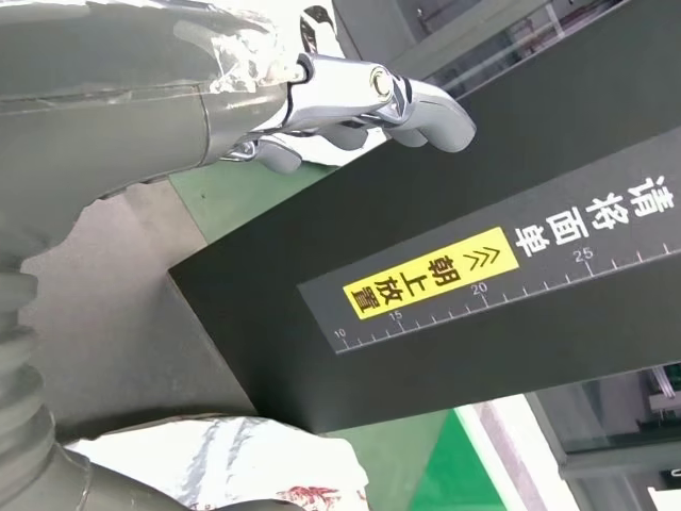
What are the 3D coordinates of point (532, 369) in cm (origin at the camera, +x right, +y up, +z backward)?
(8.4, -5.0, -19.8)

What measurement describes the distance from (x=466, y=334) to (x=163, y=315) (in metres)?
0.169

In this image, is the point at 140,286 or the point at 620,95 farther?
the point at 140,286

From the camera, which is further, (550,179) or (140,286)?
(140,286)

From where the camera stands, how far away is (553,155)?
0.547ft

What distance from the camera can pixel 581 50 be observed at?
15.2 centimetres

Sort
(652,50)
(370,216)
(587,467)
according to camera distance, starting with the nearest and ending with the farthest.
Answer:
(652,50) → (370,216) → (587,467)

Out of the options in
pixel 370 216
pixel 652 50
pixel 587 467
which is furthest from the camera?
pixel 587 467

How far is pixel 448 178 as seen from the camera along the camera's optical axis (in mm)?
187

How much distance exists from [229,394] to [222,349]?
0.027 meters

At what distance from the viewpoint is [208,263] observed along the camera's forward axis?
0.865ft

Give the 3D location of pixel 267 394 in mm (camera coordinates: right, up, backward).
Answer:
(-44, -85, -279)

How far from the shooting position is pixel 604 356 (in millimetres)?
182

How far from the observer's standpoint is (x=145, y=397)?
0.783 feet

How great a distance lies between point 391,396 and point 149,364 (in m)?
0.131

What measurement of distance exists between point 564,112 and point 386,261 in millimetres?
94

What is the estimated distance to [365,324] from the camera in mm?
230

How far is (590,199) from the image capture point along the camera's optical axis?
6.53 inches

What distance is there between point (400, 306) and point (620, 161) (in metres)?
0.108

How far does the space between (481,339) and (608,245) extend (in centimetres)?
6.6

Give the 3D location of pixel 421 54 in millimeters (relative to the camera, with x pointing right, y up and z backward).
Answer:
(271, 666, -1518)

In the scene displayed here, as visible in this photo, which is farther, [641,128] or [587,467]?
[587,467]

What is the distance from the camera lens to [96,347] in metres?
0.229
